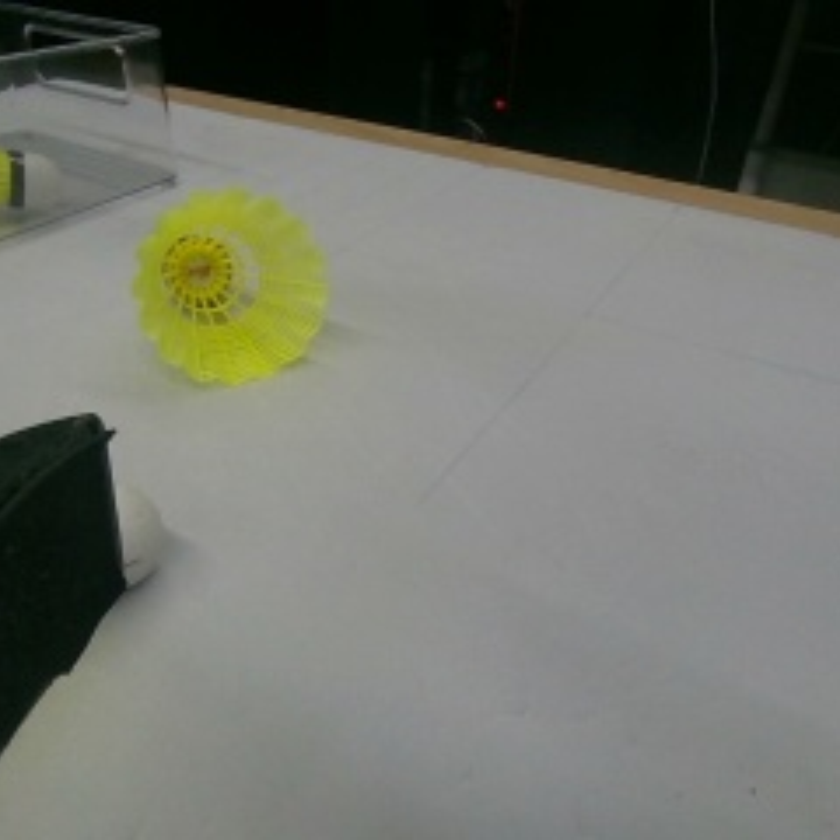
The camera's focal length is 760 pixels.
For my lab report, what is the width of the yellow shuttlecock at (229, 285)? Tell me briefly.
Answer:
Looks like 6 cm.
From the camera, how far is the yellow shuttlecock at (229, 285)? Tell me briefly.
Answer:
About 27 cm.
